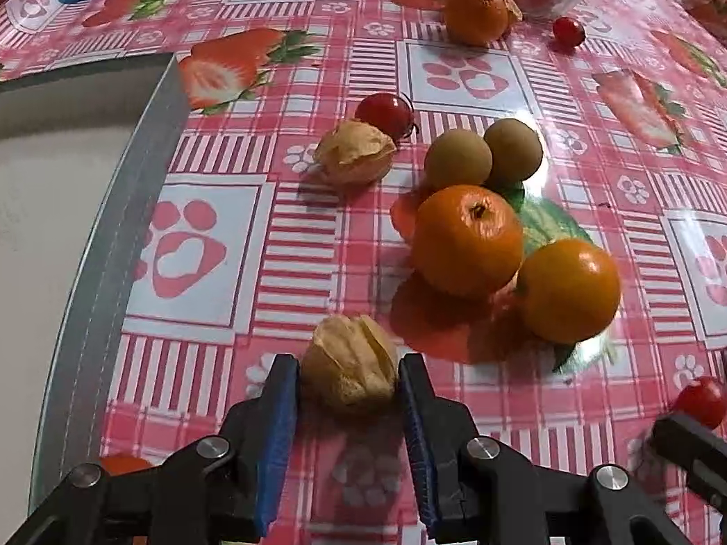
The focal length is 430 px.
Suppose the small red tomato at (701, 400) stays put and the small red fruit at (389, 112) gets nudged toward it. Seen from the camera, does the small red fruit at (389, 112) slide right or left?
right

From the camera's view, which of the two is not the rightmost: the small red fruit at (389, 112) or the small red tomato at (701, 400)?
the small red fruit

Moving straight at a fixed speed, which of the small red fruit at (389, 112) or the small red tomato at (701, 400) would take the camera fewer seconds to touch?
the small red tomato

